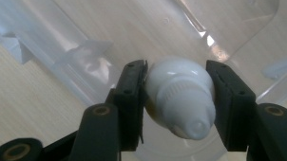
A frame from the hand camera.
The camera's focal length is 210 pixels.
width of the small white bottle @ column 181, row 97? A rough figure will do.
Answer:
I'd say 0.03 m.
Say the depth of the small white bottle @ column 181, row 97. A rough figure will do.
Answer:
About 0.07 m from the camera.
